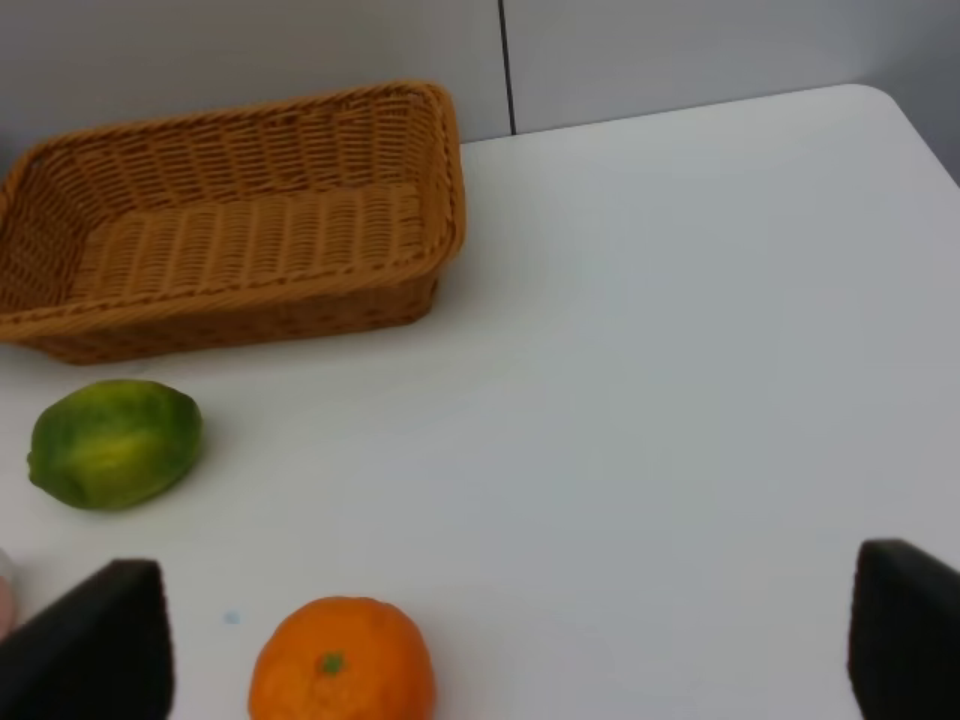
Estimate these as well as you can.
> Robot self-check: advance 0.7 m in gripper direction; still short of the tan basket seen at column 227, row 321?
No
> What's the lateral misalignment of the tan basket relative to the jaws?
Left by 0.144 m
